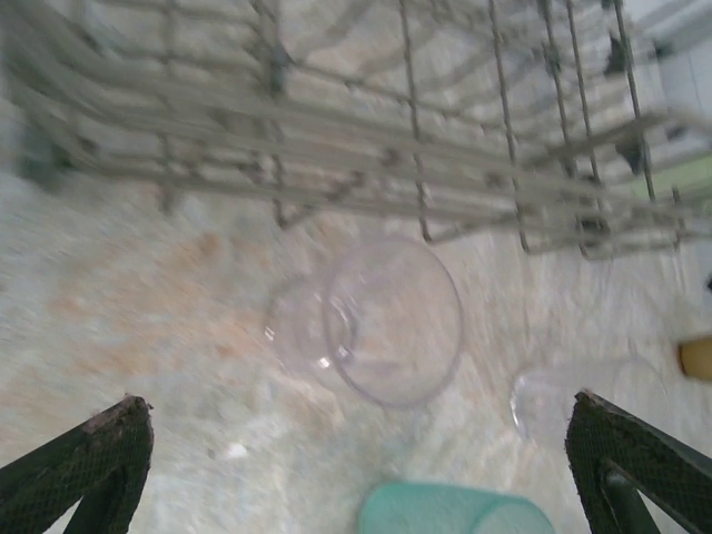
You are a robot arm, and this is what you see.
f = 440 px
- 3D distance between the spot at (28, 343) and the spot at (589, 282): 48.2 centimetres
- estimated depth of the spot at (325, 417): 27.4 centimetres
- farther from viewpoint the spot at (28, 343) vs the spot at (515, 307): the spot at (515, 307)
